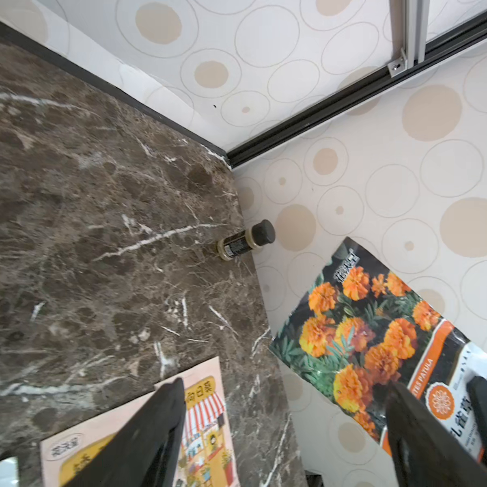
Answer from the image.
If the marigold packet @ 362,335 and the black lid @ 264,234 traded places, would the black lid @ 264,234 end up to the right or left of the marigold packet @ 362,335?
Right
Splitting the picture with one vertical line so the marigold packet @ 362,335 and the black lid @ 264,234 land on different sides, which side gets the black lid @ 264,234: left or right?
Left
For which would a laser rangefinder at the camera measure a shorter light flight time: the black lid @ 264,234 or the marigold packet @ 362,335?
The marigold packet
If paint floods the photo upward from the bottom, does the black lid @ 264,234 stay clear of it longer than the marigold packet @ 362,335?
Yes
